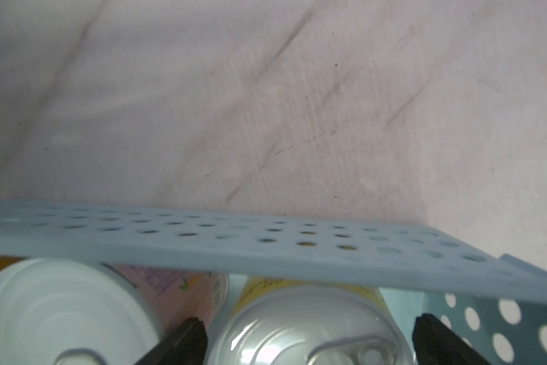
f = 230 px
The horizontal offset in the image from the tool tip to the can lid at 295,354 is 0.5 centimetres to the left.
